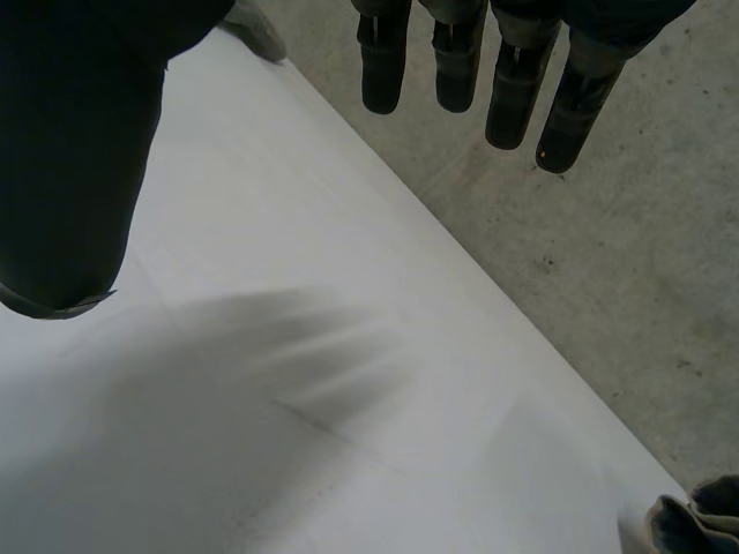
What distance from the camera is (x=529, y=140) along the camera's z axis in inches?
25.15

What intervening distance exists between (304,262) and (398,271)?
0.130 metres

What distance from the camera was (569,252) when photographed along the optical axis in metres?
0.620

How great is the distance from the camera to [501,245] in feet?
2.181

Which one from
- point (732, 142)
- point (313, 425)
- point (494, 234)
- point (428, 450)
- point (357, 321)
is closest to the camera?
point (313, 425)

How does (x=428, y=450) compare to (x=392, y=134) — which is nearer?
(x=428, y=450)

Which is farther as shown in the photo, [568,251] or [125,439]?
[568,251]

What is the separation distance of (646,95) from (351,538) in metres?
0.624

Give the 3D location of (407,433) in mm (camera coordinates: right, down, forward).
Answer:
(23, 89, 252)

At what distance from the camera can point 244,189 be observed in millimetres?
328

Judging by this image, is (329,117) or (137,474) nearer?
(137,474)

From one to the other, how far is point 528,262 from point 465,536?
1.583 feet

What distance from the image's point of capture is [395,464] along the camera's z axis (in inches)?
8.98

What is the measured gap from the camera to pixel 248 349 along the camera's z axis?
21.7cm

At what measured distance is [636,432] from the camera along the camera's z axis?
1.933 feet

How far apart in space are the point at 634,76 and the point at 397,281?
44.1 cm

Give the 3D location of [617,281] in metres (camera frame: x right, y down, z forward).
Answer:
(0.330, 0.010, 0.593)

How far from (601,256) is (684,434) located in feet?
0.796

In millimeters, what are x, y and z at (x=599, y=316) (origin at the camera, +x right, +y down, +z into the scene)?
(313, 58, 605)

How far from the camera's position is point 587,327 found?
61.3 centimetres

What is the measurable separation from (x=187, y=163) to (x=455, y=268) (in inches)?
14.11

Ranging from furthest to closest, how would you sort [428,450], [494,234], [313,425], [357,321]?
[494,234], [357,321], [428,450], [313,425]

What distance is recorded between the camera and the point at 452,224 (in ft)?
2.298
